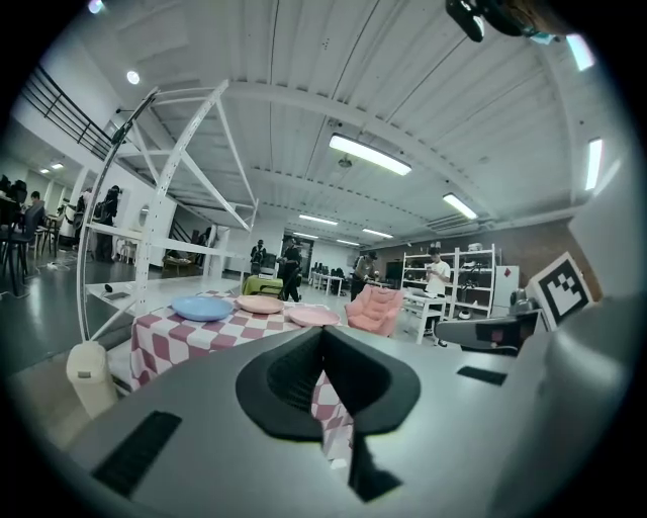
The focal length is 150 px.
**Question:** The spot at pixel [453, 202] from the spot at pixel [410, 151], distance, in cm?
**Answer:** 149 centimetres.

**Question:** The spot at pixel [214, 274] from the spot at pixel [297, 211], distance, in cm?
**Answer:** 349 centimetres.

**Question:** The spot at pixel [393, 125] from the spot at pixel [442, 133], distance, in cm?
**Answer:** 66 centimetres.

